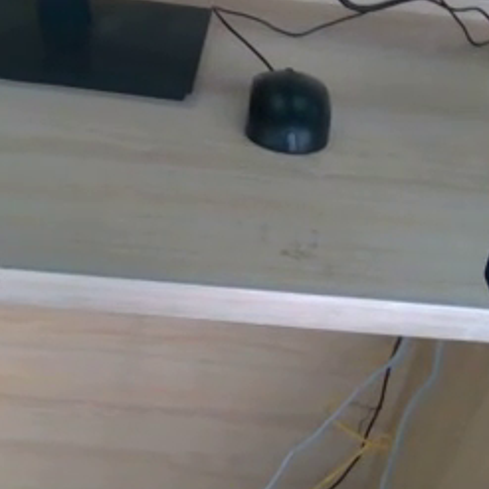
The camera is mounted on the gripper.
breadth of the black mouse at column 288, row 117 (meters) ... 0.049
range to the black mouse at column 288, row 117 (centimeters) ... 39.0
